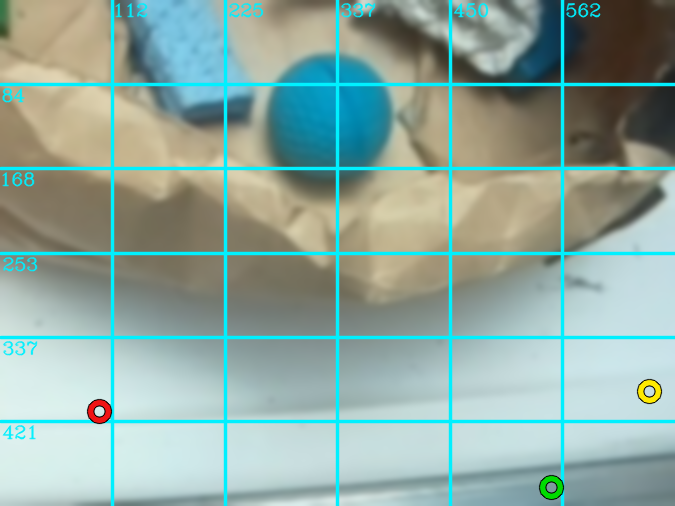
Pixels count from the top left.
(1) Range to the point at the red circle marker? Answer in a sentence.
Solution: I'd say 275 mm.
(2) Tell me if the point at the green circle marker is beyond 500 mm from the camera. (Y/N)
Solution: N.
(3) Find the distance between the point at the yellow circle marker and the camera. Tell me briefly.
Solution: Estimated at 315 mm.
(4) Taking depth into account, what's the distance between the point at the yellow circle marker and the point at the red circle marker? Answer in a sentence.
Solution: It's about 199 mm.
